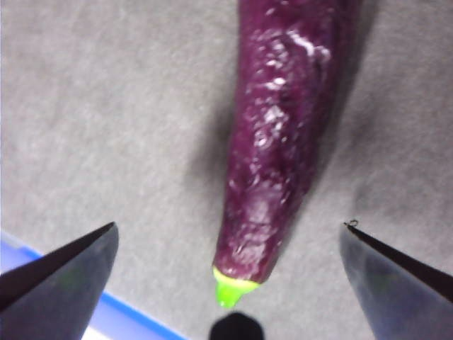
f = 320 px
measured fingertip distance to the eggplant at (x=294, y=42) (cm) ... 8
